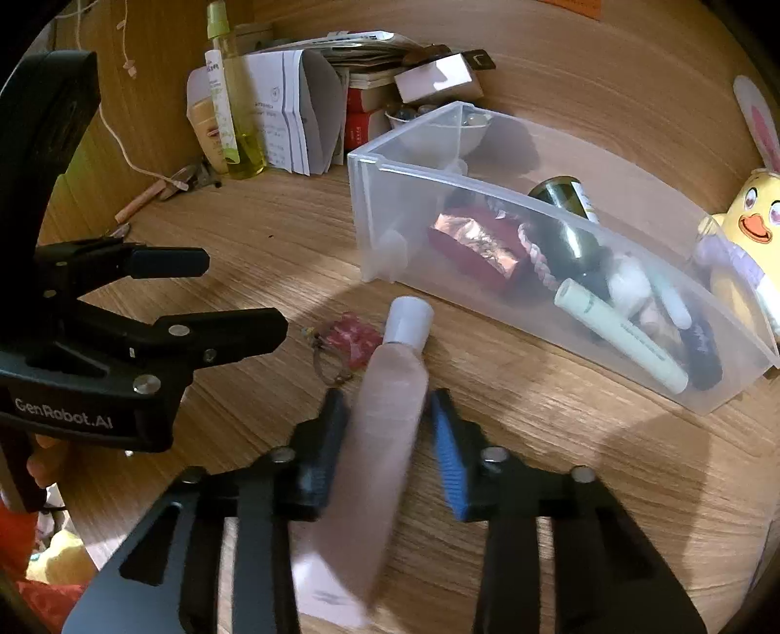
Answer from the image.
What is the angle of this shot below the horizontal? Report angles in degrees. 51
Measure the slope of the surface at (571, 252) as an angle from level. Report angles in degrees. 84
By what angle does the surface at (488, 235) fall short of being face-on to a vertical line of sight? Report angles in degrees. 84
